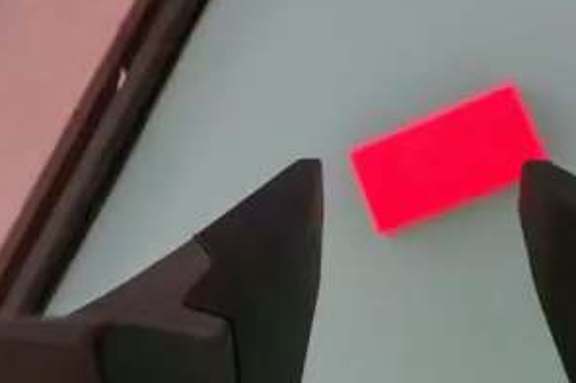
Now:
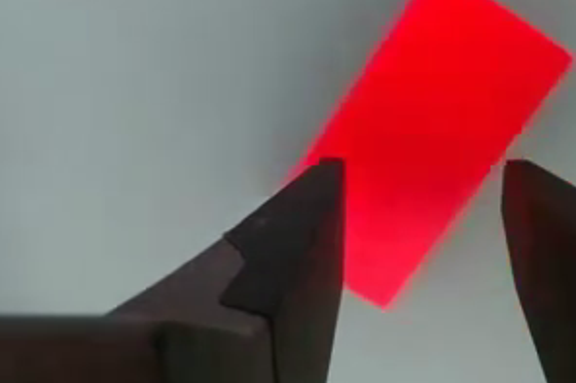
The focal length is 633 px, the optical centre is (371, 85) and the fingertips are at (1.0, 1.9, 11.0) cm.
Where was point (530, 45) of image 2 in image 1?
[527, 125]
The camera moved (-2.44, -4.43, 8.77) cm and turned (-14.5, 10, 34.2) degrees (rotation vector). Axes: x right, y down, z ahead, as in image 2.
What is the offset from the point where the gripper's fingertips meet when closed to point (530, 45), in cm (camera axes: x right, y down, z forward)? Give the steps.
Same point in image 1: (527, 125)
Lens distortion: small
Corrected for the turn = (527, 125) rotated by (14.5, -10, -34.2) degrees = (371, -90)
Disparity in x = 371 - 530 = -159 px
Pixels from centre = 371 - 371 = 0 px
Depth = (focal length · move right - pixels from centre · move ahead) / disparity = (633 · (-2.44) - 0 · 8.77) / (-159) = (-1544.52 - 0) / (-159) = -1544.52 / (-159) = 9.7 cm
Right of the camera = (x - centre x) · depth / focal length = (530 - 371) · 9.7 / 633 = 2.4 cm
Down from the camera = (y - centre y) · depth / focal length = (45 - 85) · 9.7 / 633 = -0.6 cm
From the fingertips = (right, down, depth) - fingertips = (2.4, -0.6, 9.7) - (1.0, 1.9, 11.0) = (1.4, -2.5, -1.3) cm
Between the fingers? no
